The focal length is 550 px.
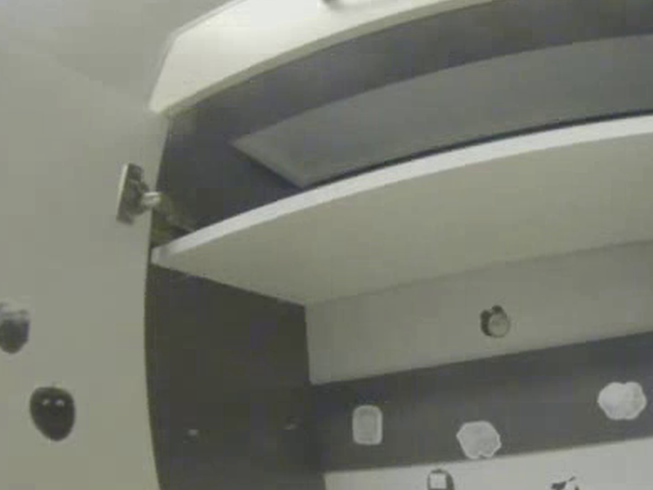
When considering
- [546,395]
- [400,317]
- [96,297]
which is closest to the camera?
[96,297]

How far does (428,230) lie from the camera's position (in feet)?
1.553

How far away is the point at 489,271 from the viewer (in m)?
0.583

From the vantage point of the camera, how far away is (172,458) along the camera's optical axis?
0.424 m

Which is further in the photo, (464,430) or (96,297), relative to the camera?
(464,430)

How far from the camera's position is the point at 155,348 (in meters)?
0.456

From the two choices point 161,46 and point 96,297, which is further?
point 161,46

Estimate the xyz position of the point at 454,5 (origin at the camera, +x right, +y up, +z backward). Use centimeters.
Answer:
(7.8, 22.8, -40.0)

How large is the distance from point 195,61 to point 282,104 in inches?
4.44

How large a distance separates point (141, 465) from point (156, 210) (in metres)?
0.244

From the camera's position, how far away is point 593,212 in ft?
1.415

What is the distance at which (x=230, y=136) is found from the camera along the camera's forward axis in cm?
57.9

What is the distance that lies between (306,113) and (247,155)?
10.1 cm

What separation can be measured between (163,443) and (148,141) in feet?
0.992

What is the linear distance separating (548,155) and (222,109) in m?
0.329

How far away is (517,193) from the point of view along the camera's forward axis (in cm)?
40.5

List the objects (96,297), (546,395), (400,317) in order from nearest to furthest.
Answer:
(96,297) < (546,395) < (400,317)

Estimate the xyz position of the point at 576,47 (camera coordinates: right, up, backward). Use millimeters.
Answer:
(204, 221, -437)

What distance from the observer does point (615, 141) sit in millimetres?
319

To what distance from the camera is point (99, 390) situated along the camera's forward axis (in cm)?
38.5

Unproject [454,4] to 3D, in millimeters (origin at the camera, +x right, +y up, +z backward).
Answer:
(78, 228, -398)

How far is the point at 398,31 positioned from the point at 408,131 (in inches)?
7.28
